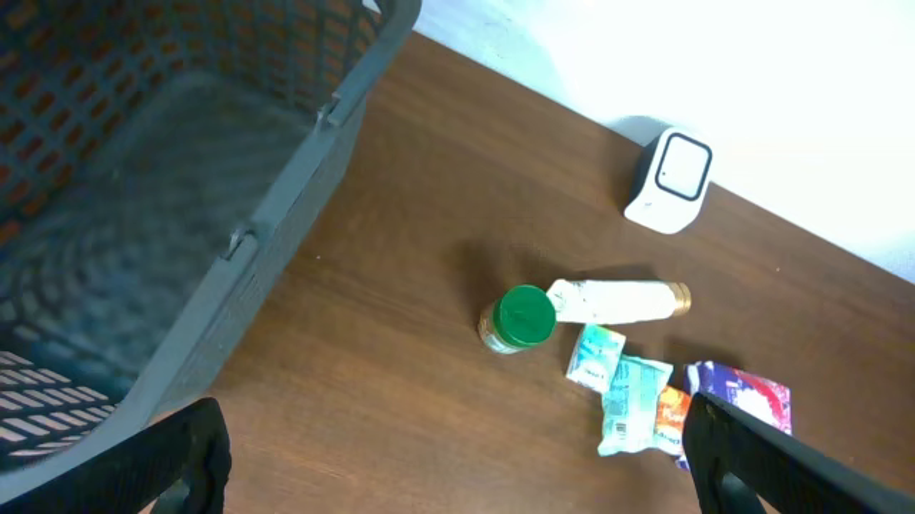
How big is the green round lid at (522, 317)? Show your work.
Real span ≈ 6.8 cm
Edge pixels: (499, 333), (549, 300)
Span in pixels = √((549 − 499)² + (333 − 300)²) = 60 px
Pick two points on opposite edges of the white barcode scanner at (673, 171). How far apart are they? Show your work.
Real span ≈ 13.7 cm
Edge pixels: (655, 228), (686, 135)
Span in pixels = √((686 − 655)² + (228 − 135)²) = 98 px
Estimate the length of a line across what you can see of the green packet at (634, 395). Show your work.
Real span ≈ 11.6 cm
Edge pixels: (621, 450), (643, 358)
Span in pixels = √((643 − 621)² + (450 − 358)²) = 95 px
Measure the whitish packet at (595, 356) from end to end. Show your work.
Real span ≈ 7.7 cm
Edge pixels: (585, 386), (606, 328)
Span in pixels = √((606 − 585)² + (386 − 328)²) = 62 px
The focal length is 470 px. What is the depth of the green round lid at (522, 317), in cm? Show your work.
Depth = focal length × real span ÷ span in pixels = 470 × 6.8 ÷ 60 = 53.3 cm
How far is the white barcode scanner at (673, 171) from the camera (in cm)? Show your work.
Depth = focal length × real span ÷ span in pixels = 470 × 13.7 ÷ 98 = 65.7 cm
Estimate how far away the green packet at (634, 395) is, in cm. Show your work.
Depth = focal length × real span ÷ span in pixels = 470 × 11.6 ÷ 95 = 57.4 cm
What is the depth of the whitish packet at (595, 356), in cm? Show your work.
Depth = focal length × real span ÷ span in pixels = 470 × 7.7 ÷ 62 = 58.4 cm
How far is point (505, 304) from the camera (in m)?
0.504
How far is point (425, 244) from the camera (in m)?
0.594
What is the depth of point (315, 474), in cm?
48.0
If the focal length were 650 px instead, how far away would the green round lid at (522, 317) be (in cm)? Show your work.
Depth = focal length × real span ÷ span in pixels = 650 × 6.8 ÷ 60 = 73.7 cm
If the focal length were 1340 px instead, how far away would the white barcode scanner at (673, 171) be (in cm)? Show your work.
Depth = focal length × real span ÷ span in pixels = 1340 × 13.7 ÷ 98 = 187.3 cm
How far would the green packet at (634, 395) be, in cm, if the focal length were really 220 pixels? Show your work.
Depth = focal length × real span ÷ span in pixels = 220 × 11.6 ÷ 95 = 26.9 cm
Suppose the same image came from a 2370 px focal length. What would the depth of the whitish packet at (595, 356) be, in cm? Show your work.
Depth = focal length × real span ÷ span in pixels = 2370 × 7.7 ÷ 62 = 294.3 cm
